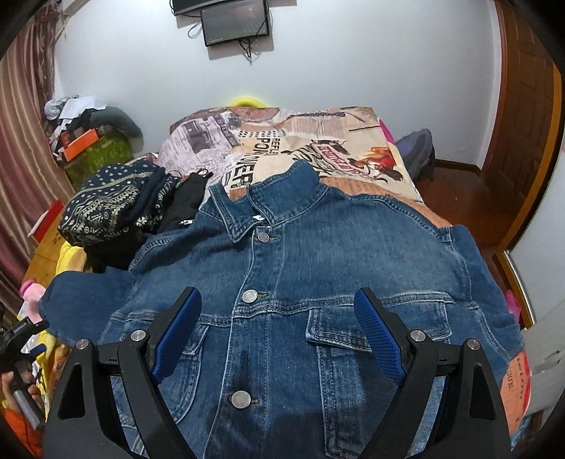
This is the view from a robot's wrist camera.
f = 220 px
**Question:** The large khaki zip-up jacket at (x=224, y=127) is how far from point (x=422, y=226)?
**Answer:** Not visible.

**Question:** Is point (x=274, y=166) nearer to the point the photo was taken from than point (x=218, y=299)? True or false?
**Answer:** False.

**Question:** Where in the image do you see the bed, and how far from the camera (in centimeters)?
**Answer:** (x=354, y=141), 59.4cm

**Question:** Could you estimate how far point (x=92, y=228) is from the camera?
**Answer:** Around 27.2cm.

